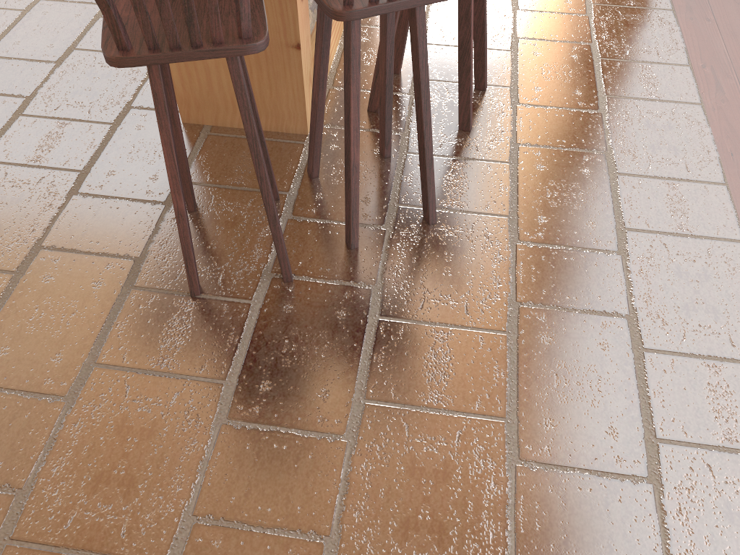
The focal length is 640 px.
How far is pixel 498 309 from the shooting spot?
2061 millimetres

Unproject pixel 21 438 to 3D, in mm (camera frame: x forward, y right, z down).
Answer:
(1769, -962, 444)

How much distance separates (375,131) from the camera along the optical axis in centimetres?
264

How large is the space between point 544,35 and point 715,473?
7.28ft

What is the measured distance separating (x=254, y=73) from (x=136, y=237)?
0.76m

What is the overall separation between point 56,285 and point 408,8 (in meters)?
1.42

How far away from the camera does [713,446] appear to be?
5.79ft

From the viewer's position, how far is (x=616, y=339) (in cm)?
199

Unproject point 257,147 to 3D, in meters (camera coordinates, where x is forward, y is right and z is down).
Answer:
(1.77, -0.31, -0.36)

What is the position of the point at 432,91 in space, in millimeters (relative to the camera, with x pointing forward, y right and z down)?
(2825, 276, -820)

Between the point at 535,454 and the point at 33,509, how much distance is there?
132cm

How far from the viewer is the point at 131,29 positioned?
152cm

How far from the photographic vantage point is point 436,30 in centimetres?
315

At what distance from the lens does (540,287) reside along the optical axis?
6.96 ft

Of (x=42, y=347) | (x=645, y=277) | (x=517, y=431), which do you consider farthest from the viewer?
(x=645, y=277)

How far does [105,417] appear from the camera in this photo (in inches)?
71.3

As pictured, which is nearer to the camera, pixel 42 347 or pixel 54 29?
pixel 42 347

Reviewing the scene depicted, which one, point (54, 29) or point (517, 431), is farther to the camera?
point (54, 29)

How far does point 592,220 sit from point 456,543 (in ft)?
4.18

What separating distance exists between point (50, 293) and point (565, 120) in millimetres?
2088

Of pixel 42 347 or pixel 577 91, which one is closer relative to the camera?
pixel 42 347

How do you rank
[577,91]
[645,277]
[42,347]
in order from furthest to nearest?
[577,91] → [645,277] → [42,347]

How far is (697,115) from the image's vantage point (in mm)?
2721
